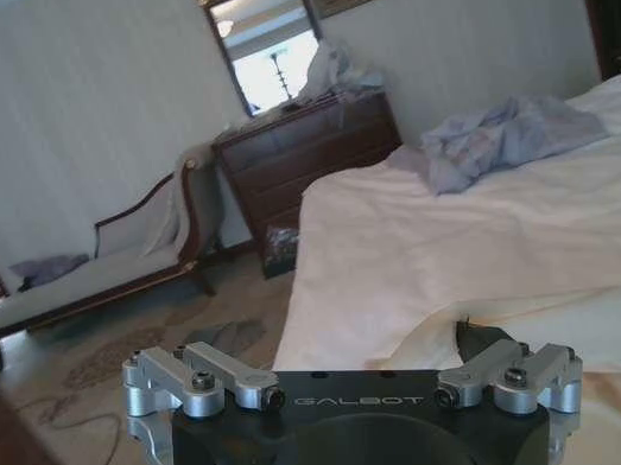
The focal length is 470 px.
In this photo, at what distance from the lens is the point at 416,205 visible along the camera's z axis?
984 millimetres

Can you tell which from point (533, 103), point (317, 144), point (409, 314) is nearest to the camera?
point (409, 314)

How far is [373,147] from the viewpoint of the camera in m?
3.000

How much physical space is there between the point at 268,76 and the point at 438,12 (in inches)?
50.19

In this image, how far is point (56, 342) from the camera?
3.317 m

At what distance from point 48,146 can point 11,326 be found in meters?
1.332

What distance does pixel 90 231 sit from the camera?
3.678m

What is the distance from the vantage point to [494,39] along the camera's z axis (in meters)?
3.263

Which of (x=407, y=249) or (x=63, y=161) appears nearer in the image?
(x=407, y=249)

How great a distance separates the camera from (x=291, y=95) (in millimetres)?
3361

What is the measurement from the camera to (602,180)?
0.719 metres

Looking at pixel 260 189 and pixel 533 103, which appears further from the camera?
pixel 260 189

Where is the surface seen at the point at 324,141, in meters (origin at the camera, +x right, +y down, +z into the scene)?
(0.093, -0.583, 2.992)

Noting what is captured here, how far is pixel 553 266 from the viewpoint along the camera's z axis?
1.781 feet

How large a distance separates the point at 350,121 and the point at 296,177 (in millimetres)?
501

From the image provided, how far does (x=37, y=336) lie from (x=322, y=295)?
147.46 inches

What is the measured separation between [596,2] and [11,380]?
4.517 m

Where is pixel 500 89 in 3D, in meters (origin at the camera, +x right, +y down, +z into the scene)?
(1.388, -1.046, 3.356)

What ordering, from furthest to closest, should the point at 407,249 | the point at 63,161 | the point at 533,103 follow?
the point at 63,161, the point at 533,103, the point at 407,249

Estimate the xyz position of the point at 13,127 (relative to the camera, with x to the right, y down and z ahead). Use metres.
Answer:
(-2.198, -0.780, 3.465)

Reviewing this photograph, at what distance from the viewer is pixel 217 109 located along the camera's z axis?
3.419 meters

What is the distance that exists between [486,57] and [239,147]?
188.4 cm

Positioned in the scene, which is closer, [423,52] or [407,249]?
[407,249]
